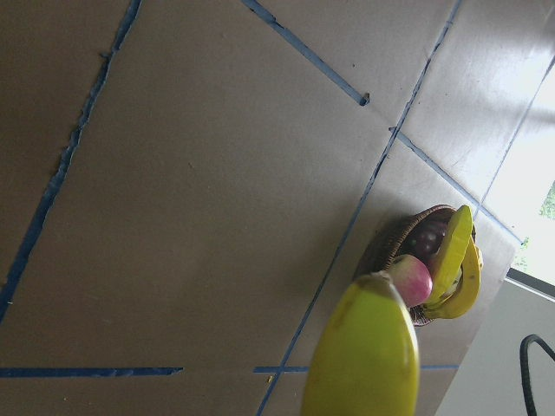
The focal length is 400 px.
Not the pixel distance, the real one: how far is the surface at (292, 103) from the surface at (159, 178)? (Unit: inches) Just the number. 6.7
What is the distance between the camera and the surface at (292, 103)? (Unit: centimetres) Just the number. 45.2
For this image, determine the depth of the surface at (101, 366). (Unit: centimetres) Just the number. 41.0
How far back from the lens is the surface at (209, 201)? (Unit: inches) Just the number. 16.8
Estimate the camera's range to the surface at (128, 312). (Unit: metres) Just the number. 0.409
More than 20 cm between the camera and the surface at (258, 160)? yes
